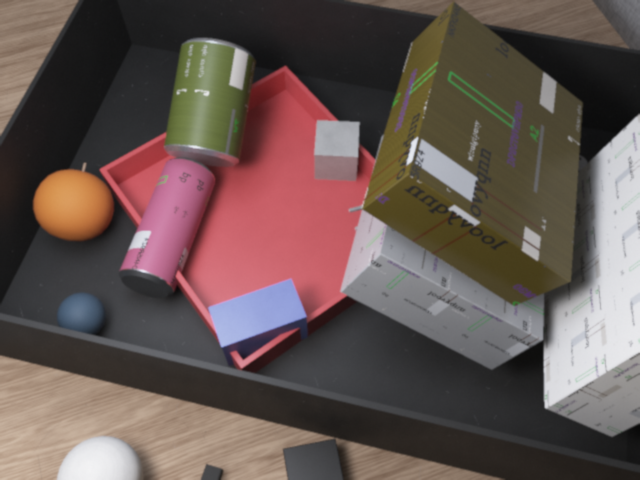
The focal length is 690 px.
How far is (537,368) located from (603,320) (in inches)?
5.48

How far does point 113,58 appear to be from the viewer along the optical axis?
79.1 centimetres

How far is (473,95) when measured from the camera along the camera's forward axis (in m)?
0.54

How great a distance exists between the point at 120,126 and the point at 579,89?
1.626 ft

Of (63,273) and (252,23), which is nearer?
(63,273)

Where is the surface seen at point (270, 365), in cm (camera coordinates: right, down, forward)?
(-4.6, 11.6, 63.8)

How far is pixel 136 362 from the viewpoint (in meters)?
0.55

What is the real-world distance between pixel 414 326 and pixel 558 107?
226 millimetres

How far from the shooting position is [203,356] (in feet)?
2.11

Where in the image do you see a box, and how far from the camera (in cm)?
(481,160), 50.8 cm

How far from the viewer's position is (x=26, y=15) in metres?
0.86

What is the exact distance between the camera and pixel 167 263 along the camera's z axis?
2.082 ft

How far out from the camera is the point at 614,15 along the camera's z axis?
3.162 feet

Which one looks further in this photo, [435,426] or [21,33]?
[21,33]

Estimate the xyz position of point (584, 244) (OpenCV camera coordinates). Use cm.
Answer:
(22.1, 0.4, 57.7)

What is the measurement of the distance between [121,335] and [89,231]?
0.10 m

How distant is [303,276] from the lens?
0.68 meters

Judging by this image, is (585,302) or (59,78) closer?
(585,302)
